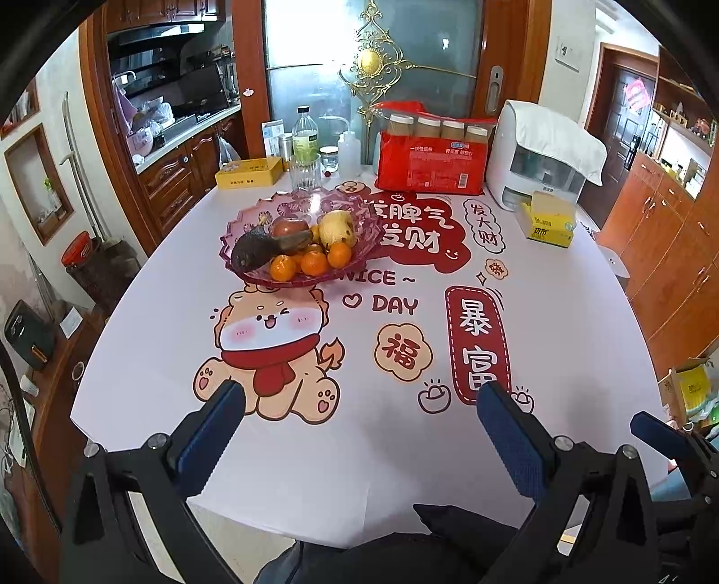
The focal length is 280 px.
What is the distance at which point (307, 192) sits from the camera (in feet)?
1.714

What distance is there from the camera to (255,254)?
0.361m

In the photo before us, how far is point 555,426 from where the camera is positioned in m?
0.292

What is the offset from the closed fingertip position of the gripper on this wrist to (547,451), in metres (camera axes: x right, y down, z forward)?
(0.058, 0.010, -0.070)

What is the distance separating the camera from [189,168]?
1353mm

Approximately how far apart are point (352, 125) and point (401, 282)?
0.567m

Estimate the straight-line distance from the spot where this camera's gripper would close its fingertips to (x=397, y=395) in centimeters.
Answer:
22.5

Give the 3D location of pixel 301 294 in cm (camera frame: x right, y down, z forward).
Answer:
(-9.0, -1.6, 43.5)

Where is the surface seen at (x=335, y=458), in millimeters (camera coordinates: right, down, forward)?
(-26, 178, 283)

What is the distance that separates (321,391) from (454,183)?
0.592m

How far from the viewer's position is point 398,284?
453mm

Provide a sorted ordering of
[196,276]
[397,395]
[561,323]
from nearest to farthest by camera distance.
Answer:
[397,395], [561,323], [196,276]

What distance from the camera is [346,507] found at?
0.247 metres

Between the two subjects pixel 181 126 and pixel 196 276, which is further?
pixel 181 126

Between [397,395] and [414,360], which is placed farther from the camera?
[414,360]

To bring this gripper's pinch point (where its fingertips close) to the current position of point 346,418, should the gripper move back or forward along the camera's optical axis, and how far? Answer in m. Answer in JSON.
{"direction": "forward", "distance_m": 0.185}

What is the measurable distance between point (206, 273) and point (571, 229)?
0.819m

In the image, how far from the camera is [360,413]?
0.320 m

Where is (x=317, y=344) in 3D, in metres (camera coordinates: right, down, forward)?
(-0.057, 0.055, 0.379)

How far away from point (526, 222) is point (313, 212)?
1.619 feet

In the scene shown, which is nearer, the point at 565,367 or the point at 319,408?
the point at 319,408

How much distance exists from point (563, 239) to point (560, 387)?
39.8cm

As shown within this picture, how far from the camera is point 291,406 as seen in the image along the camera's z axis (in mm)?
322

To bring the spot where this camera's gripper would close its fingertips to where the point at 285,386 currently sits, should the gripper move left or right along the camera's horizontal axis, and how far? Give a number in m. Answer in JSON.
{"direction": "left", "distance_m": 0.093}

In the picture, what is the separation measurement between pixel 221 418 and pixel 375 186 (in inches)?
26.99

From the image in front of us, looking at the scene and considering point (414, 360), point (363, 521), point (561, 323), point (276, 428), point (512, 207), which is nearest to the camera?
point (363, 521)

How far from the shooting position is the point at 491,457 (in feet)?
0.909
